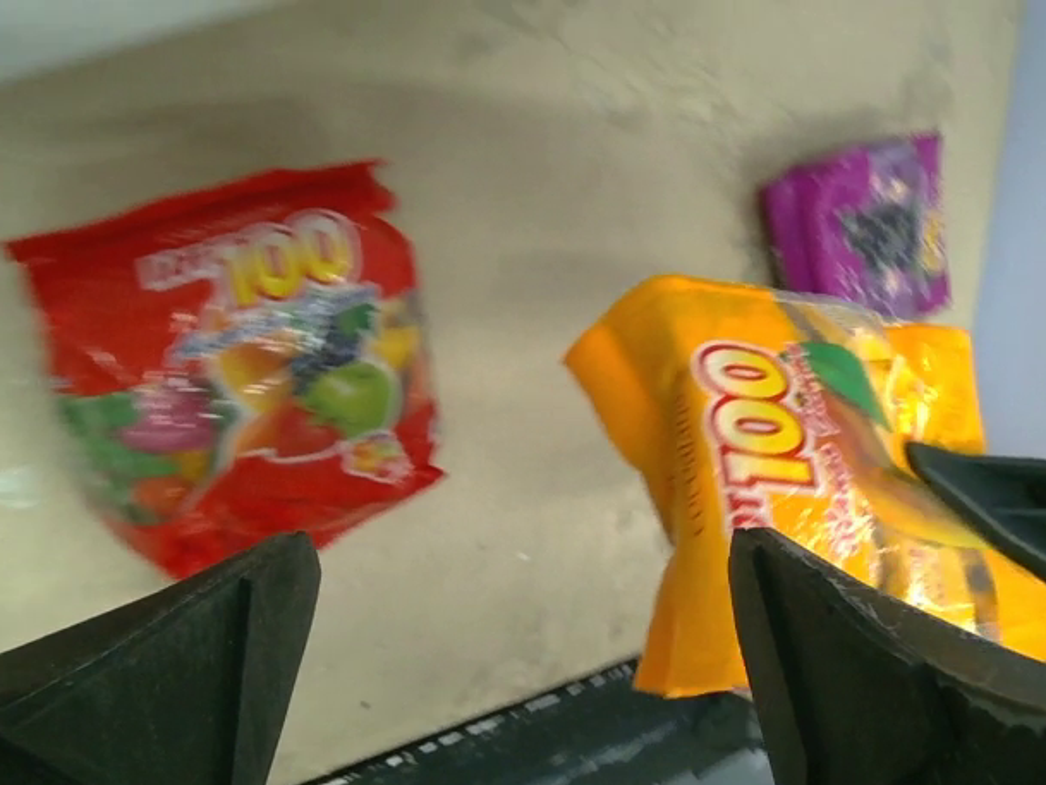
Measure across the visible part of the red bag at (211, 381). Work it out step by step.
Actual size ≈ 12.9 cm
Endpoints: (66, 422), (422, 323)
Size in pixels = √((422 - 66)² + (422 - 323)²) = 370 px
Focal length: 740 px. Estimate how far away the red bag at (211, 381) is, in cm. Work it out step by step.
Depth = focal length × actual size / size in pixels = 740 × 12.9 / 370 = 25.8 cm
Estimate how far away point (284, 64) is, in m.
0.306
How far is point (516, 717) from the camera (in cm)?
46.0
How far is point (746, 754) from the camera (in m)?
0.627
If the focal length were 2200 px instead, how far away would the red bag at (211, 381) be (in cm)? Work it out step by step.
Depth = focal length × actual size / size in pixels = 2200 × 12.9 / 370 = 76.7 cm
